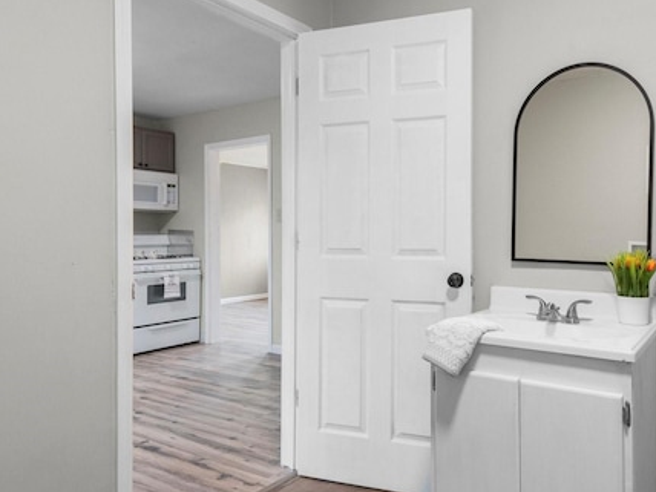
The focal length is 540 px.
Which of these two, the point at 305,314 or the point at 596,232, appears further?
the point at 305,314

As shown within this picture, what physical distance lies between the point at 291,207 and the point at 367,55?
81 cm

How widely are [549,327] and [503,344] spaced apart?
0.28m

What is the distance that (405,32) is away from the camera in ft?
7.66

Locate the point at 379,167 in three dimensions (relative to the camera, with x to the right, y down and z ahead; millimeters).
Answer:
(237, -355, 2426)

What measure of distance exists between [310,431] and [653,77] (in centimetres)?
214

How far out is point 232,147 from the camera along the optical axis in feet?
19.5

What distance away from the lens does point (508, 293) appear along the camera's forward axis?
2.22m

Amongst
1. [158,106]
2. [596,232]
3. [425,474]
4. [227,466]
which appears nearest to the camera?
[596,232]

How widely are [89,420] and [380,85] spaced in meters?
1.72

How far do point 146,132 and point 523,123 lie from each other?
15.8ft

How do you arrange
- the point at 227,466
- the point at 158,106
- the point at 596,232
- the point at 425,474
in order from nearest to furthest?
1. the point at 596,232
2. the point at 425,474
3. the point at 227,466
4. the point at 158,106

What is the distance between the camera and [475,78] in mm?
2331

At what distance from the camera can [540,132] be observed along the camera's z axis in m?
2.13

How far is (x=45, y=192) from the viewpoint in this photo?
69.4 inches

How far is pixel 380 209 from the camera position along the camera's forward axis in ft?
7.97

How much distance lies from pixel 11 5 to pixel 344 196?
1392 millimetres

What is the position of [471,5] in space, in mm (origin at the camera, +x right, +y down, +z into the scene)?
(644, -1081, 2332)

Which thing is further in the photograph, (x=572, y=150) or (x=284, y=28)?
(x=284, y=28)

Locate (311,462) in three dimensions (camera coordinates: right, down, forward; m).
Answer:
(-0.07, 1.03, 2.66)

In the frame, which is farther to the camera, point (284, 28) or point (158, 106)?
point (158, 106)

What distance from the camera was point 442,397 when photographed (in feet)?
6.05

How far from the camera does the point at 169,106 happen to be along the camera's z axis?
231 inches
